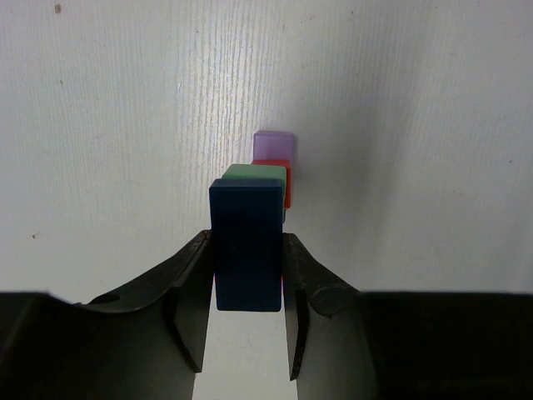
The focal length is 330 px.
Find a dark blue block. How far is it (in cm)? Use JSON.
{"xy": [246, 206], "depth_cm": 13.9}
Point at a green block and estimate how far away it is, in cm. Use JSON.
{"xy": [237, 171], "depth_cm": 16.1}
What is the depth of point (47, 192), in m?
0.30
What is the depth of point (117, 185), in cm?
29.9
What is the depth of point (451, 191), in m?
0.28
